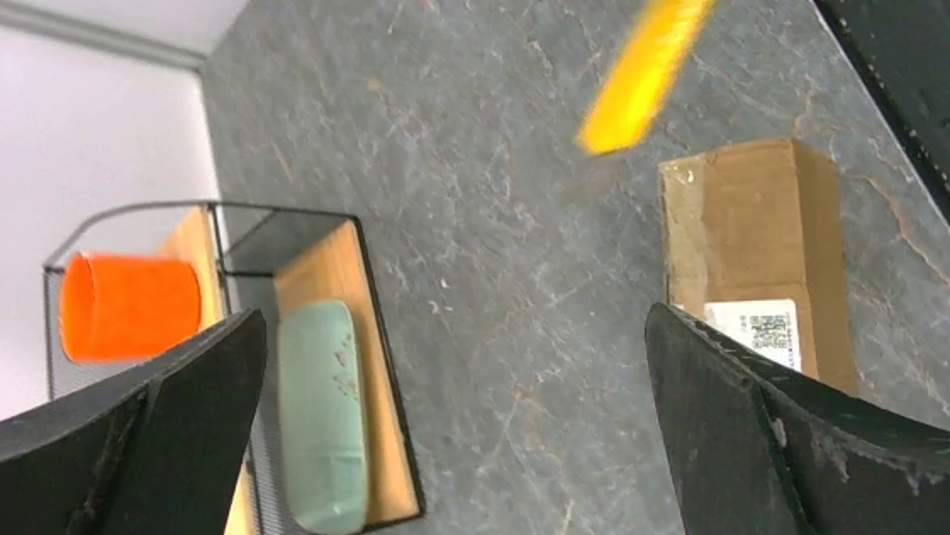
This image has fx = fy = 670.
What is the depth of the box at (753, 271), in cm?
36.9
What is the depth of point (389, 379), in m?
0.625
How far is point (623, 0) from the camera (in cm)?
48.6
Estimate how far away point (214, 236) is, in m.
0.566
